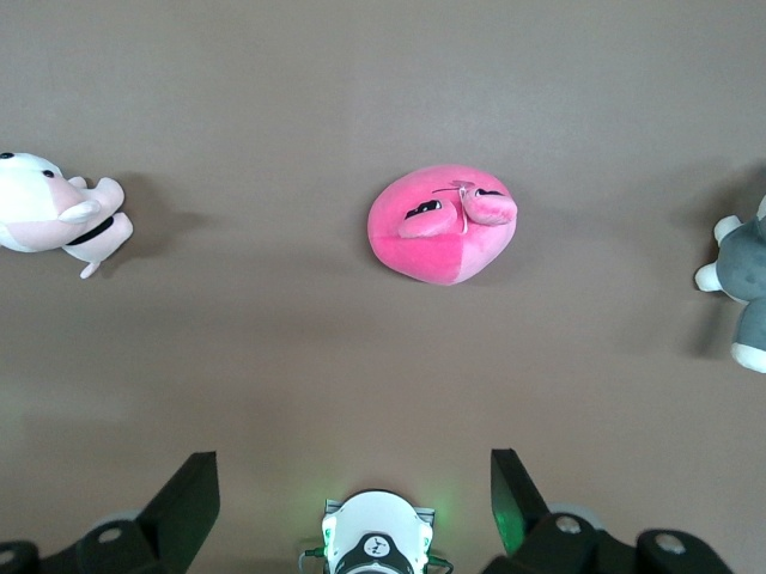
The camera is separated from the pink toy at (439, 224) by 496 mm.
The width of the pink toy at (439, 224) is 165 mm.
